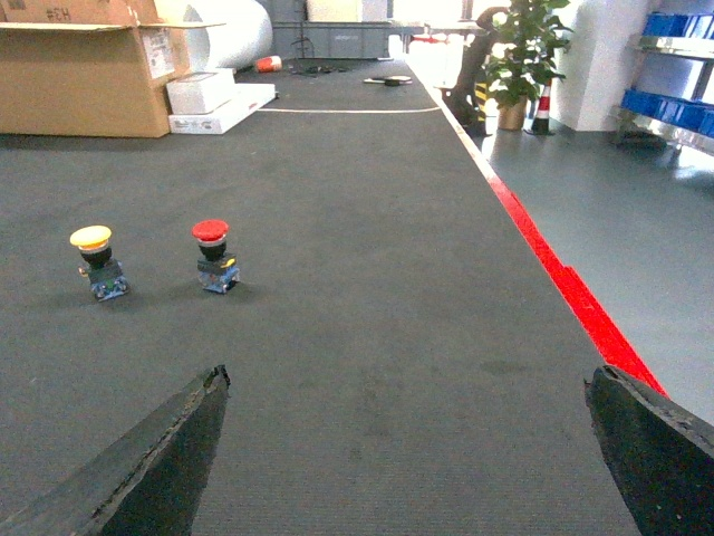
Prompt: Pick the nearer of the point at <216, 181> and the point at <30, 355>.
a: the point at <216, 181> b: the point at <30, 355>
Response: b

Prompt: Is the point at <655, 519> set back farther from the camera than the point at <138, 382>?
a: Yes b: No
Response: b

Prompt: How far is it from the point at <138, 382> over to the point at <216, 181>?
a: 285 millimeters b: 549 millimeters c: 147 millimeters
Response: b

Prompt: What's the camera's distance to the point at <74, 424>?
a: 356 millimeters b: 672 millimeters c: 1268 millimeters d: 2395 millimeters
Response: a

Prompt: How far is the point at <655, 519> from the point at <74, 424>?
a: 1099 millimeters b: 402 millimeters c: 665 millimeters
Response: b

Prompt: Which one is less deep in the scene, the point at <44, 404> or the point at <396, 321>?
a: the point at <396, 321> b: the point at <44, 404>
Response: b

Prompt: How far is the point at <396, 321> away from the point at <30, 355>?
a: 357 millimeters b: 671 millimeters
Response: a

